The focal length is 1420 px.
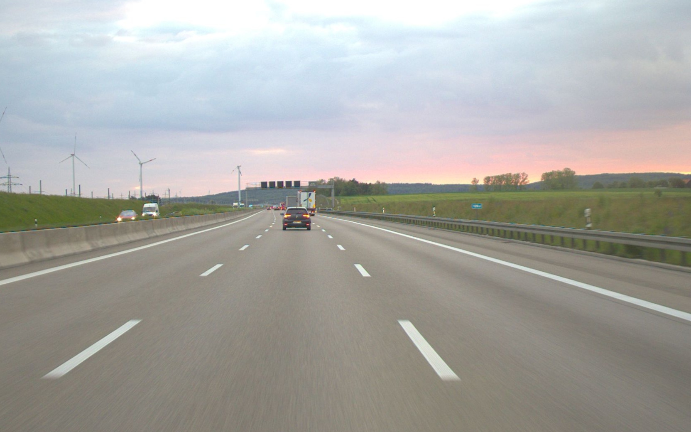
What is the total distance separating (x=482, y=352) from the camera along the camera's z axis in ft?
47.9

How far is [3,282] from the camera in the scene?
86.0 ft

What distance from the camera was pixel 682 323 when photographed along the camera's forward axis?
1827cm

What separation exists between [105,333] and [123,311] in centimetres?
310

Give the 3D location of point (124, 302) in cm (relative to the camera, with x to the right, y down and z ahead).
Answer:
(-333, 129, 2139)

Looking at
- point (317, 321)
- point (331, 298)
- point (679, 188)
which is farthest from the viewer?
point (679, 188)

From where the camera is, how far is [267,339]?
16.0 m

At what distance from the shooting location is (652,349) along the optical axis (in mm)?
14839

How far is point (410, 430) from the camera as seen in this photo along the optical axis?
9.56 m

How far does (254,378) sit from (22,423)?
2831 millimetres

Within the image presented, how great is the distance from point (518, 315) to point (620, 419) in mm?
9329

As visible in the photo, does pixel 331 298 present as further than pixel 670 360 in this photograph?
Yes

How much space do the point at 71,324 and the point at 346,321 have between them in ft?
11.5

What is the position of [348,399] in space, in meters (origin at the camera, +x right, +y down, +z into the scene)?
(0.02, 1.42, 11.05)

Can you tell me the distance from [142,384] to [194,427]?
2.47 m

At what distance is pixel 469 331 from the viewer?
17.0 metres

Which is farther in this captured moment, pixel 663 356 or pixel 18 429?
pixel 663 356

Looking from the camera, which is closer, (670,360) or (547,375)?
(547,375)

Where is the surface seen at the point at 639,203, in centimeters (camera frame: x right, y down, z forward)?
(1103, -47, 5353)

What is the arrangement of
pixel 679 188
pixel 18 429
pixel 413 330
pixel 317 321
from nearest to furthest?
1. pixel 18 429
2. pixel 413 330
3. pixel 317 321
4. pixel 679 188

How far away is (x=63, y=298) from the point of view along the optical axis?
22.2m

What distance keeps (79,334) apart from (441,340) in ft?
13.6

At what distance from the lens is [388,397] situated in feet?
36.3
